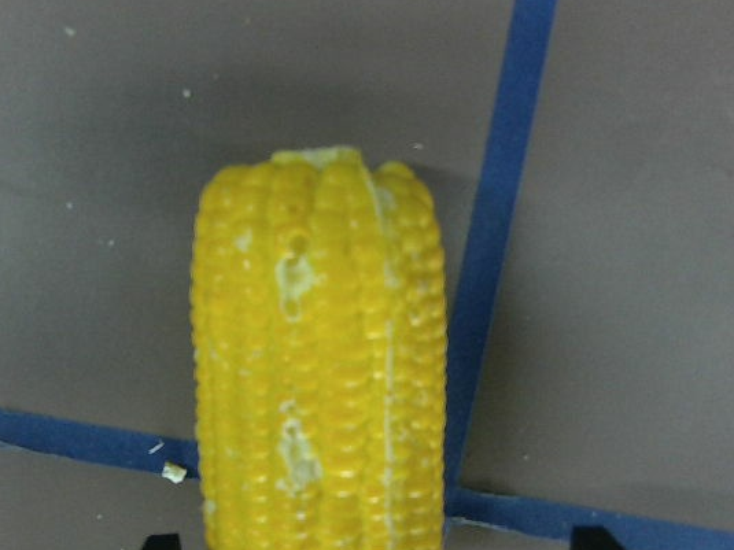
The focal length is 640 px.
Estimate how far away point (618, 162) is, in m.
0.16
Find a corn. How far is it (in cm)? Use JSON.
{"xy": [318, 412], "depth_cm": 11.3}
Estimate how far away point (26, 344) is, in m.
0.16
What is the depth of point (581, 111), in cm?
15.4
